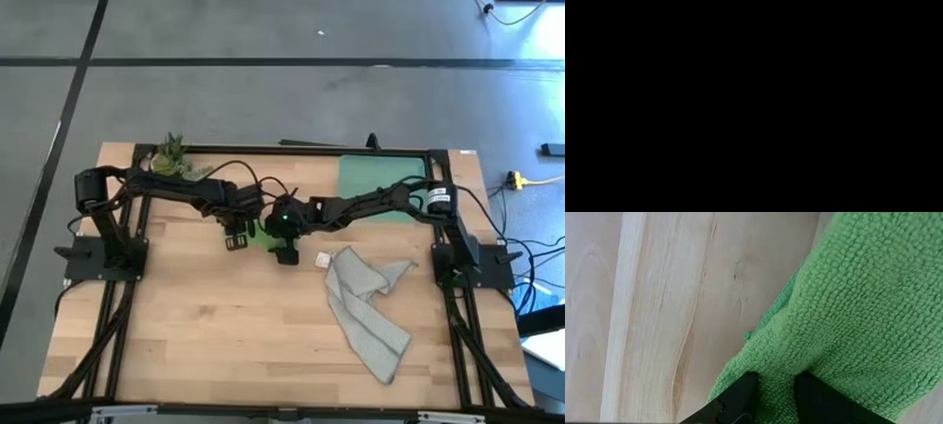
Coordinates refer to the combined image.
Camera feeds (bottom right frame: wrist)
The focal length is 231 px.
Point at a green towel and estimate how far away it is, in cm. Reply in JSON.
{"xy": [867, 318], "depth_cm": 8.2}
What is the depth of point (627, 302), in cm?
11.4
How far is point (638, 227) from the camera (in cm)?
10.6
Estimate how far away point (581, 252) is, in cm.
11.3
